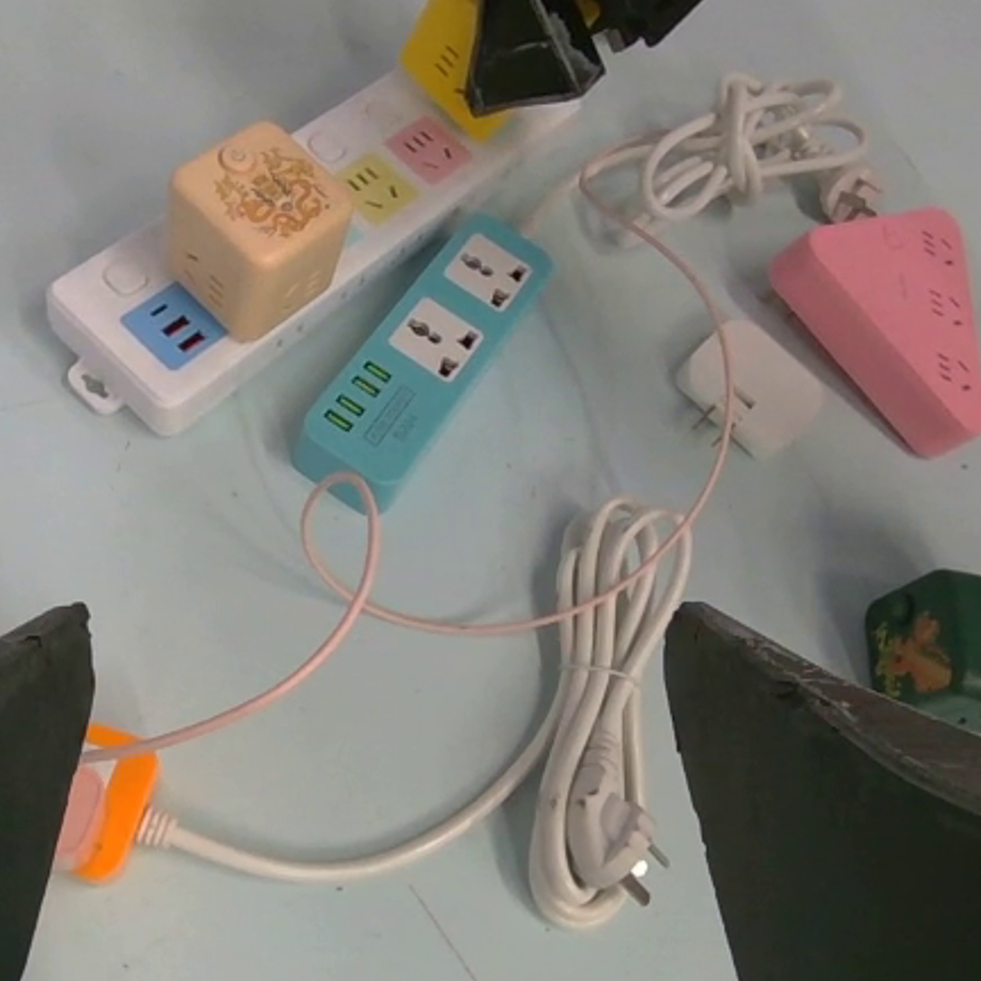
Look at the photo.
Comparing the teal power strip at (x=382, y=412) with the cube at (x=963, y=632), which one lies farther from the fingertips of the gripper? the cube
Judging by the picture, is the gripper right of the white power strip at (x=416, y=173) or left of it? left
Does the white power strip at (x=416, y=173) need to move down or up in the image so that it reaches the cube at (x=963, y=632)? down
